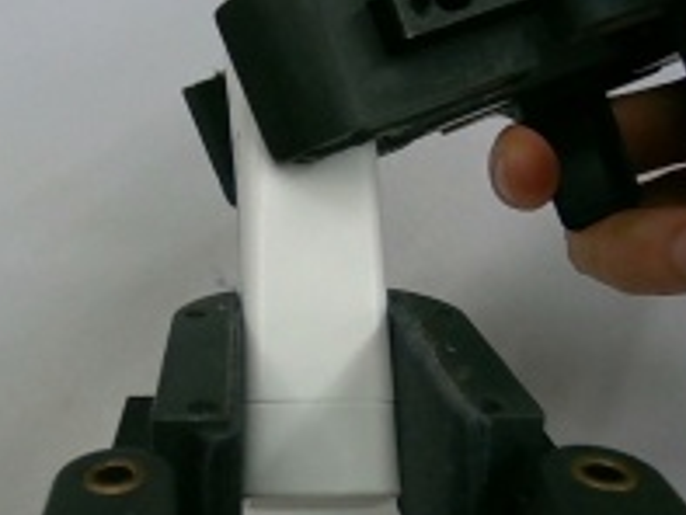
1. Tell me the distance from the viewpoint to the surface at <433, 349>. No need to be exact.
3 in
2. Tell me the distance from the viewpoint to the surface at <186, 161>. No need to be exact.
11 in
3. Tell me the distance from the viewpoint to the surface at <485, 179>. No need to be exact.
12 in
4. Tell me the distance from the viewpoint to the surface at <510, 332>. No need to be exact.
10 in
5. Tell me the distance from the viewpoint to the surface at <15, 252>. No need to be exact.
9 in
